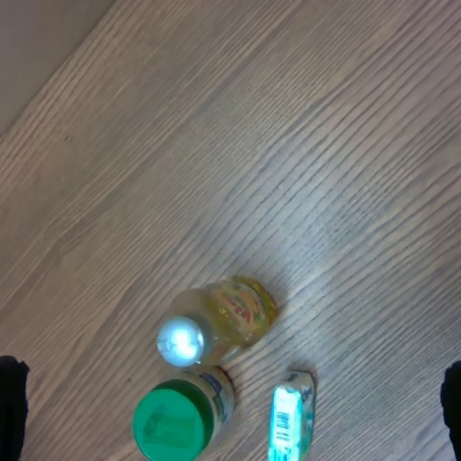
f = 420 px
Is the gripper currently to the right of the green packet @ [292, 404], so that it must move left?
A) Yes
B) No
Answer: B
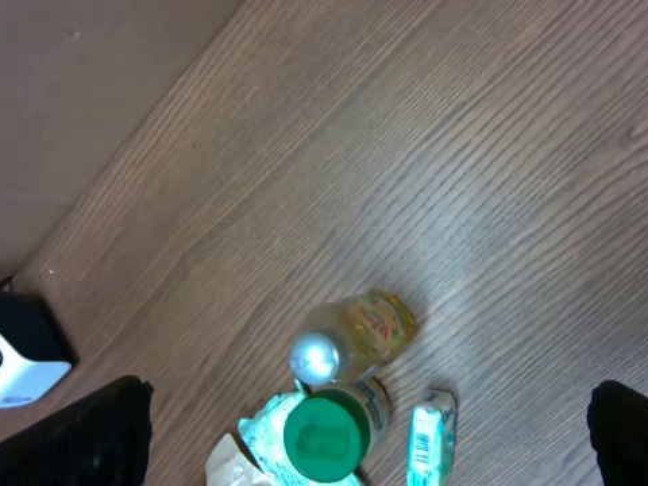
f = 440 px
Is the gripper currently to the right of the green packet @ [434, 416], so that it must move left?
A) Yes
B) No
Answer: B
